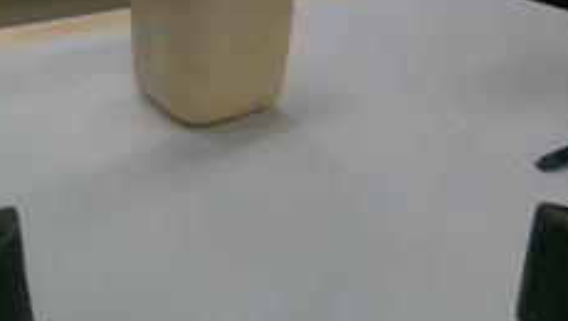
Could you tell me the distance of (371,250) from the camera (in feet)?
0.84

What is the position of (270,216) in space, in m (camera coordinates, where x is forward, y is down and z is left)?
(0.268, 0.028, 0.007)

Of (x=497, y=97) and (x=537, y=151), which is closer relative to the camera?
(x=537, y=151)

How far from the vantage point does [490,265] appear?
259mm

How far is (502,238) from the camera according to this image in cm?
27.8

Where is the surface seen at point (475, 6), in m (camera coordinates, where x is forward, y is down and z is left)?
(0.632, -0.170, -0.209)

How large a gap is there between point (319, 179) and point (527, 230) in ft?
0.35

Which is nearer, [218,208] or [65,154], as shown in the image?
[218,208]

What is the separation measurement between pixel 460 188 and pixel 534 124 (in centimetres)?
11.6

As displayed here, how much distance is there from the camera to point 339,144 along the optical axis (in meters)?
0.34

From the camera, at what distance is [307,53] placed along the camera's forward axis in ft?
1.51

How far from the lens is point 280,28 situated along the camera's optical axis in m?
0.33

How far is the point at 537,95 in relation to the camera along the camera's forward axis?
1.436ft

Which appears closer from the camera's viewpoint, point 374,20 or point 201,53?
point 201,53

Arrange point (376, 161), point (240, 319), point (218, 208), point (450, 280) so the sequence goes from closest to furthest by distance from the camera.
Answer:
point (240, 319)
point (450, 280)
point (218, 208)
point (376, 161)

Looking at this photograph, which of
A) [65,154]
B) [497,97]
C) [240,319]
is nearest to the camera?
[240,319]

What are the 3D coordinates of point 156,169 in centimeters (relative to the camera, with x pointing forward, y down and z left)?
(28.9, 0.5, 7.0)

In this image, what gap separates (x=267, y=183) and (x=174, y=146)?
6.3 cm

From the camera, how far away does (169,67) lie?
1.022ft

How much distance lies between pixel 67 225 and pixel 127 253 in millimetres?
35

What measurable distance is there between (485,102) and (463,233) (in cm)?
16.9

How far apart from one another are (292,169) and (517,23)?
1.285 ft

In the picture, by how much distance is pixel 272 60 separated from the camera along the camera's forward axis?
13.24 inches
